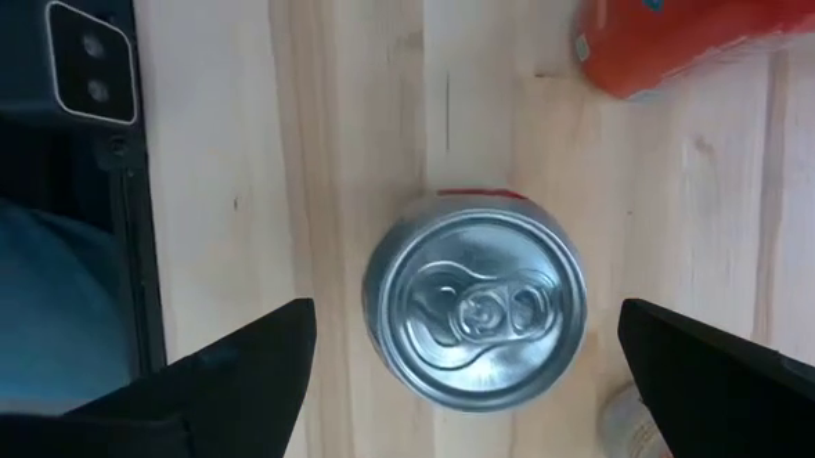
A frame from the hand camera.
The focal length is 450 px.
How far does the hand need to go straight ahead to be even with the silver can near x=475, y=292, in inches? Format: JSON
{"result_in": 0.4}
